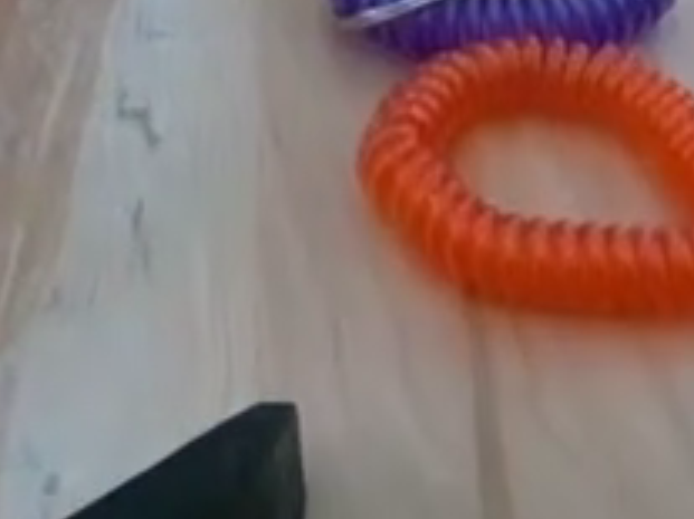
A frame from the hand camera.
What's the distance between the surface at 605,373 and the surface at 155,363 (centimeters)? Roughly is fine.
About 5 centimeters.
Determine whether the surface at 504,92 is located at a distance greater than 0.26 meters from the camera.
nope
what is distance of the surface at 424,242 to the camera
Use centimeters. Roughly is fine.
Maybe 13 centimeters.
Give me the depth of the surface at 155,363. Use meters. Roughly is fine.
Around 0.12 meters.
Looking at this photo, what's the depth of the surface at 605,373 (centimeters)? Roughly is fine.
12 centimeters from the camera.
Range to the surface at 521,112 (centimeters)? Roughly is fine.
Close to 15 centimeters.
